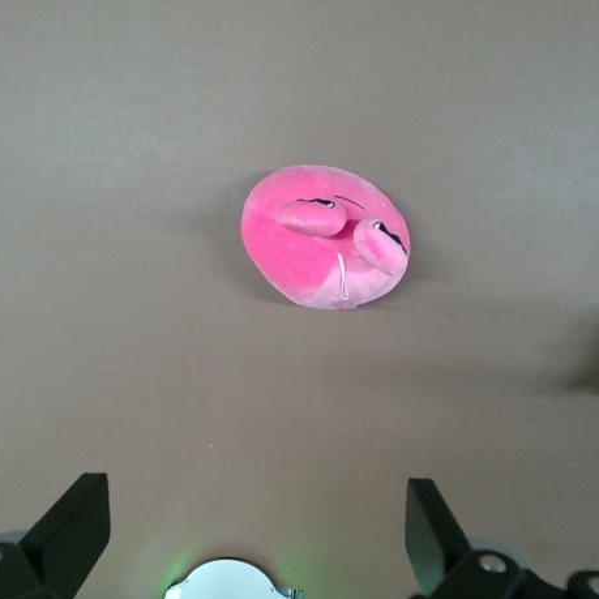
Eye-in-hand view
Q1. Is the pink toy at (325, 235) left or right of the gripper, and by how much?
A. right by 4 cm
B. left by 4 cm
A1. A. right by 4 cm

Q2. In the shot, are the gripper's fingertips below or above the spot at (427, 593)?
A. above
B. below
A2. A. above

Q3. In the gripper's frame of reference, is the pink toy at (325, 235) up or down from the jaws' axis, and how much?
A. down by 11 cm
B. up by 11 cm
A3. B. up by 11 cm

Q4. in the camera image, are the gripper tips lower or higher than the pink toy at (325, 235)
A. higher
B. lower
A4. B. lower

